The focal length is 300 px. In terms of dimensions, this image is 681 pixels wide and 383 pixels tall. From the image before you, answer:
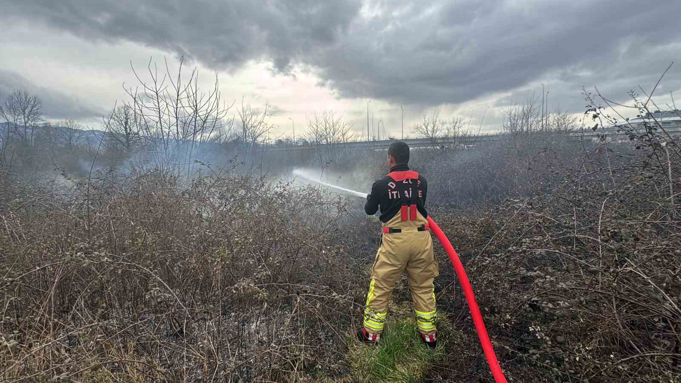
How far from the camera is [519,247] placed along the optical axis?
8.72ft

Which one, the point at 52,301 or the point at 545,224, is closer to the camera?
the point at 52,301

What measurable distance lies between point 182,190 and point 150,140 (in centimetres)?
277

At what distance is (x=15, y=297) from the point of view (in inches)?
93.1

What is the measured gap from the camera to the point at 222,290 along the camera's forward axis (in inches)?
117

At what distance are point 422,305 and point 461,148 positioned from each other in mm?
9900

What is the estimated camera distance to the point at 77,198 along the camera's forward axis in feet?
13.0

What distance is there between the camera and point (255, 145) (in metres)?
13.1

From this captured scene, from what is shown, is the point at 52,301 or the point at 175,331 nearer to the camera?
the point at 52,301

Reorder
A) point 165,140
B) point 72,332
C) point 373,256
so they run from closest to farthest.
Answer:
point 72,332 → point 373,256 → point 165,140

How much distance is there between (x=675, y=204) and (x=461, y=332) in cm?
240

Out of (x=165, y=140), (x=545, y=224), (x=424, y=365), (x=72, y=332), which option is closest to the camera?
(x=72, y=332)

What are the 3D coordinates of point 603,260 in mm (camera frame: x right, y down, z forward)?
(1823, 479, 2051)

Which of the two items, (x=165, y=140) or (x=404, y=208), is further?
(x=165, y=140)

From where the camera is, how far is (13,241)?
3.09 meters

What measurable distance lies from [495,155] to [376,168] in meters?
5.68

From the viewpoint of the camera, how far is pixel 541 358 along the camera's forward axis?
8.23 ft

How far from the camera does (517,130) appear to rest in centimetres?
1180

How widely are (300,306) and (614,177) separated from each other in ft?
16.5

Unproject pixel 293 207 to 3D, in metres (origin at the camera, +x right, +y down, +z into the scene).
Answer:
(-0.88, 0.31, 5.61)

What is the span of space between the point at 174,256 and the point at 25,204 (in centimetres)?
221

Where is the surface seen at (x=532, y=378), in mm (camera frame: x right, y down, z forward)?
(1512, 1469, 2330)

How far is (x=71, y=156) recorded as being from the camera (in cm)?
1655
